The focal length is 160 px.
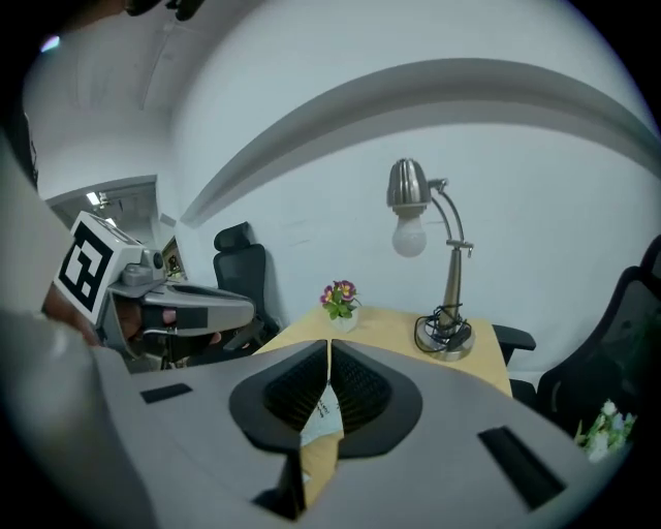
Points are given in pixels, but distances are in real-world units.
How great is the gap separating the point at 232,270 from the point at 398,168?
1116 millimetres

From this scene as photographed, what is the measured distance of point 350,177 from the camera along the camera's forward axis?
1.911 feet

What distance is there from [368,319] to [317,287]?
408 mm

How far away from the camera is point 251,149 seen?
62.1 cm

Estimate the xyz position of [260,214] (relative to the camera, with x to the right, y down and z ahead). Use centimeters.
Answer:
(-42.4, -29.6, 87.6)

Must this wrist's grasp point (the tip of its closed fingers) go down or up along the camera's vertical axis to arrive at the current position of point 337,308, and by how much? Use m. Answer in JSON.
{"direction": "down", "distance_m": 0.063}

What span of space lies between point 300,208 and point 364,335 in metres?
0.628

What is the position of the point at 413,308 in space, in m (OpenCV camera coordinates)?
(0.361, 0.197, 0.617)

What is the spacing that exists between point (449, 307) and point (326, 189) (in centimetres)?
62.0

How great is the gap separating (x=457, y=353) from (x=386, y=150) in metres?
0.662

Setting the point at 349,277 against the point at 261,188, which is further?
the point at 261,188

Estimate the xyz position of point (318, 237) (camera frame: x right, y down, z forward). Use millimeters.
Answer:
(-58, -126, 740)

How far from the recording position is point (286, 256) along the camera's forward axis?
0.878 meters

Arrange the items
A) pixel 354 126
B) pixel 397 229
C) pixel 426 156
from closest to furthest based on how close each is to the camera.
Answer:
pixel 397 229, pixel 426 156, pixel 354 126

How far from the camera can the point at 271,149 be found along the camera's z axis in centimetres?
67.0

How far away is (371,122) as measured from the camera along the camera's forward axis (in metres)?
0.467

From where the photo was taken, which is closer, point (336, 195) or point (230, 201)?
point (336, 195)

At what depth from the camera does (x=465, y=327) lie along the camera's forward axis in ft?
0.891

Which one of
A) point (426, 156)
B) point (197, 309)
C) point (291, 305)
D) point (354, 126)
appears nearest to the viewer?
point (197, 309)

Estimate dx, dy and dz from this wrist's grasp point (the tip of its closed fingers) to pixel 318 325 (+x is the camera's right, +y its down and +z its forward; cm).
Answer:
(-3.3, 15.3, 38.1)

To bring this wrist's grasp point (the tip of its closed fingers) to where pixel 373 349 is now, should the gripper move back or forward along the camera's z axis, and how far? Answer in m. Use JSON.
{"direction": "back", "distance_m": 0.019}

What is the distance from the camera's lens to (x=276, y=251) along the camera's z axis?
903 millimetres

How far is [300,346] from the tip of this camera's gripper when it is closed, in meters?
0.017

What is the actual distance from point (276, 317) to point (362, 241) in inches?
34.25

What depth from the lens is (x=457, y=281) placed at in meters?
0.275

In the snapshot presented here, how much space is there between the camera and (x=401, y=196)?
0.565 ft
